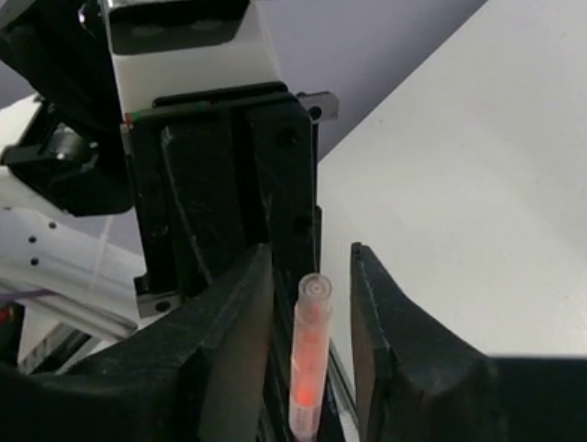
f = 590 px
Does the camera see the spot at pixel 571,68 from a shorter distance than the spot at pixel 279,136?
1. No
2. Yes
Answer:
1
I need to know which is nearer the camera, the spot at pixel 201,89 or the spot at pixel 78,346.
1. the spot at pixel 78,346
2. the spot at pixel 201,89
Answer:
2
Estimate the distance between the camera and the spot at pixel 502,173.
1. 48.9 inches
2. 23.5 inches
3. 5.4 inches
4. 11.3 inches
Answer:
2
